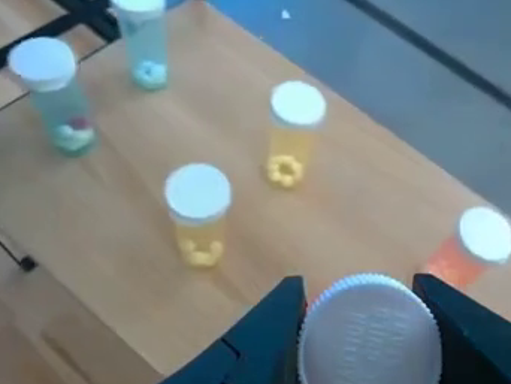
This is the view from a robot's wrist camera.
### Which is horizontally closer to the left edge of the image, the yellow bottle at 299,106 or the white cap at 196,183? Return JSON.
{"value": "the white cap"}

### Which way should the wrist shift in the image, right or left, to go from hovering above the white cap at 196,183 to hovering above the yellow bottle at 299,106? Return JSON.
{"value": "right"}

